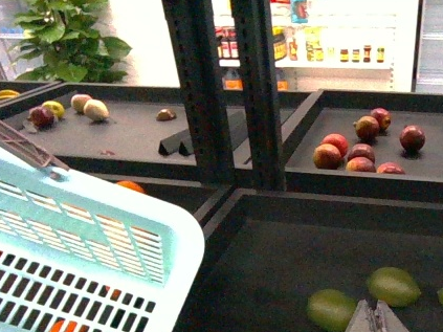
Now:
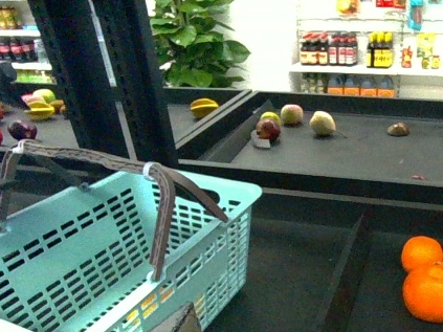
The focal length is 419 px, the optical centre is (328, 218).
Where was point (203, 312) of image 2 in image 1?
hidden
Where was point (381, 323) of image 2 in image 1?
out of view
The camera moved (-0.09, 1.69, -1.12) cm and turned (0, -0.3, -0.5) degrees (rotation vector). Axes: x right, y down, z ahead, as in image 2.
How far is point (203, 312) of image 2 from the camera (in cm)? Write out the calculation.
In image 1: hidden, so can't triangulate
Depth by eye: about 61.9 cm
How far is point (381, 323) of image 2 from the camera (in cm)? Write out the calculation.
In image 1: out of view, so can't triangulate
Depth by eye: about 68.3 cm
